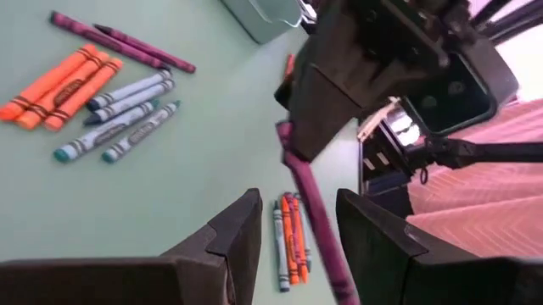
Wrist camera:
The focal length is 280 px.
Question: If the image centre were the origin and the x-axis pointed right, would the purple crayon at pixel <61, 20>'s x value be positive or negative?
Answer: negative

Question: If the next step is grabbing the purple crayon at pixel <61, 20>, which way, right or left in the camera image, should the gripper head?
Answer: left

